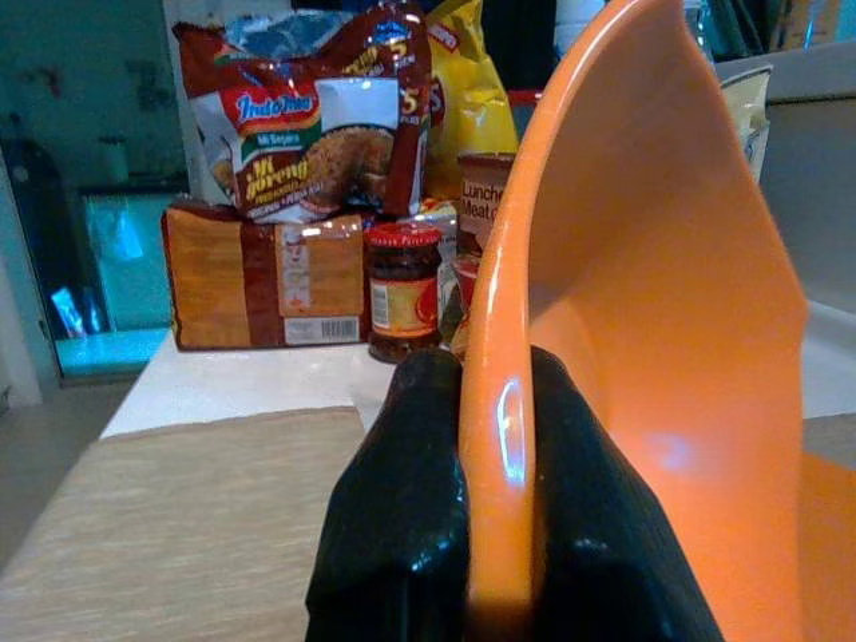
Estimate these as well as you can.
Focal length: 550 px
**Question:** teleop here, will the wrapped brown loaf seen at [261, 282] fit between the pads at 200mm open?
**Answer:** Yes.

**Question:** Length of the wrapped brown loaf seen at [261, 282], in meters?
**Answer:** 0.158m or so.

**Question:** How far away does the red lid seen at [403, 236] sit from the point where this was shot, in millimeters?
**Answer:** Estimated at 420mm.

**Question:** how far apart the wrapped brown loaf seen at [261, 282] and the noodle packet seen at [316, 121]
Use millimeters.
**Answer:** 136mm or so.

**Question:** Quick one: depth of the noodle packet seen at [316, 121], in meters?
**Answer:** Approximately 0.416m.

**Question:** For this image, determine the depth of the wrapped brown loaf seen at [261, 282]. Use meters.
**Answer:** Roughly 0.446m.

